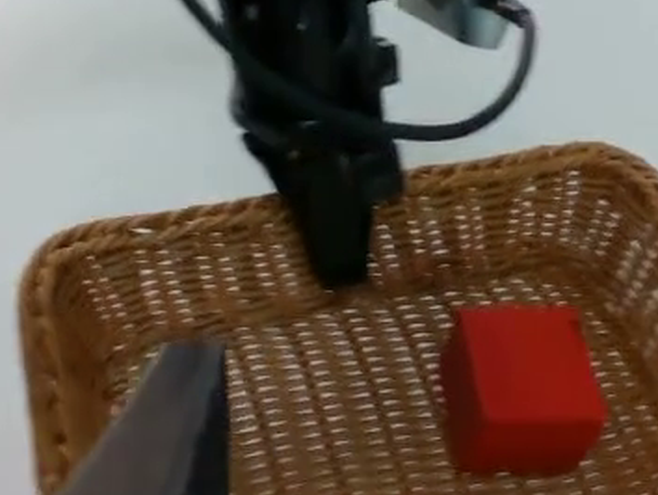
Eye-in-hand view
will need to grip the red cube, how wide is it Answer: 7.2 cm
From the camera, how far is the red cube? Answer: 48.2 cm
